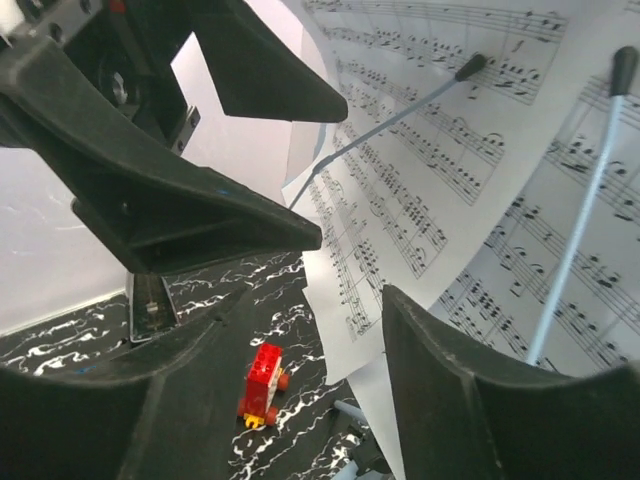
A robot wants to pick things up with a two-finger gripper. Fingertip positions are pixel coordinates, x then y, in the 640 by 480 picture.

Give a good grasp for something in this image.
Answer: [[244, 375], [283, 378]]

